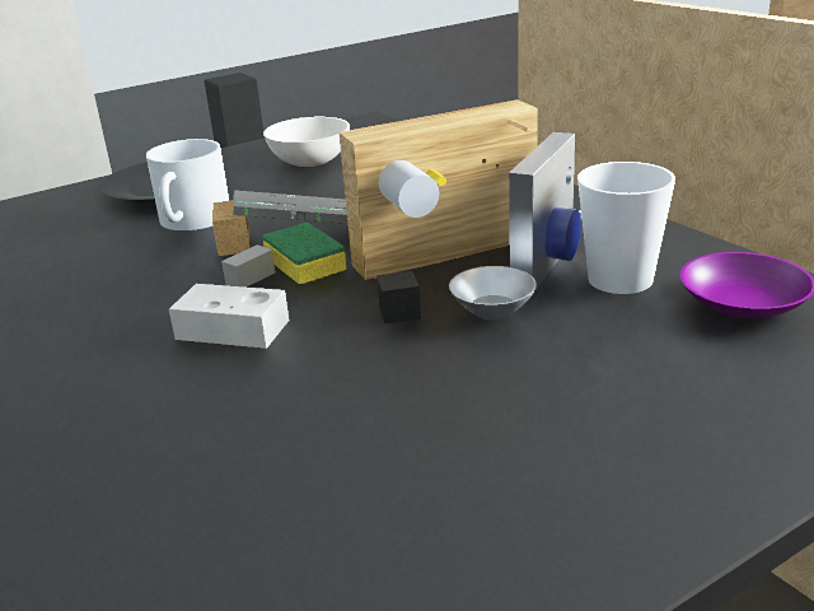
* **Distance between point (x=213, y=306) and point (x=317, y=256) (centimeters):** 14.0
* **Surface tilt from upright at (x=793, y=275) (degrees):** 38
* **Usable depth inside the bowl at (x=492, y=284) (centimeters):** 2.3
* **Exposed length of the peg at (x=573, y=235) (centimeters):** 2.1
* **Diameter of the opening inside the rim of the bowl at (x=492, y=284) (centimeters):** 8.0
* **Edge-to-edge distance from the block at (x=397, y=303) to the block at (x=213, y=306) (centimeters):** 9.1
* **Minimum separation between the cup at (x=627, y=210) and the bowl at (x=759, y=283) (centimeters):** 2.6
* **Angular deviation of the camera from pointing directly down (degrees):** 62
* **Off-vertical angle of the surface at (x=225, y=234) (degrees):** 0
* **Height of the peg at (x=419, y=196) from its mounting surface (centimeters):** 5.3
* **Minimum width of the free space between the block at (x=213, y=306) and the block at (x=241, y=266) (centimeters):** 5.4
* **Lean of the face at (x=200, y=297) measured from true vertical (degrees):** 89
